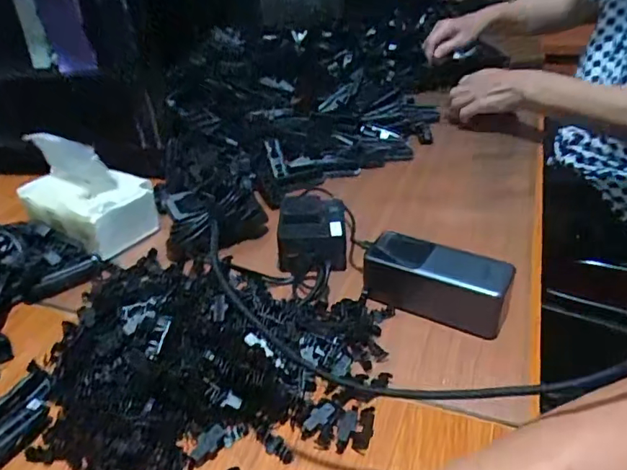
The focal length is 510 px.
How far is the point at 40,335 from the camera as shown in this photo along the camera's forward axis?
478 millimetres

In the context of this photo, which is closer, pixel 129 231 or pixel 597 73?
pixel 129 231

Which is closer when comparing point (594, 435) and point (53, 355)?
point (594, 435)

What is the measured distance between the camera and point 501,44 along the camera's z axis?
3.733 feet

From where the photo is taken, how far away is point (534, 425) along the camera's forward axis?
0.300 m

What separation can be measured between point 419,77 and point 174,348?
908 millimetres

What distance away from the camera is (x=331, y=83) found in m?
1.168

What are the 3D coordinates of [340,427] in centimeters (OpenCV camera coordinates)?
(2.0, 14.0, 37.3)

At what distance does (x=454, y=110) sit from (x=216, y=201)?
1.626 ft

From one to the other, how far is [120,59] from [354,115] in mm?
358

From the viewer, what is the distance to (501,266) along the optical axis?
451 mm

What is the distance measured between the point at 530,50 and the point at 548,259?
1.964ft

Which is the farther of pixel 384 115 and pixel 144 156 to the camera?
pixel 384 115

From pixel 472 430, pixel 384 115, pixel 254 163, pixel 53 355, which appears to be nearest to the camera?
pixel 472 430

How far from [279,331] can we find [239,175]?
32.1cm

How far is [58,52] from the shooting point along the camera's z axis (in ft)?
2.274

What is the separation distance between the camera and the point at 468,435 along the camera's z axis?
1.183 feet

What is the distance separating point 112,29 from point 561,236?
2.423 ft

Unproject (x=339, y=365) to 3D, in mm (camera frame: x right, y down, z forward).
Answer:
(21, 106, 415)

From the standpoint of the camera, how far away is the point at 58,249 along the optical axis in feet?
1.921

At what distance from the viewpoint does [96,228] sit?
55.8 cm

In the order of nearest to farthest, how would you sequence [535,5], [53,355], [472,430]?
[472,430] < [53,355] < [535,5]

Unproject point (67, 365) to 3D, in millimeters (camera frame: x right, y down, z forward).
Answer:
(-205, 109, 427)
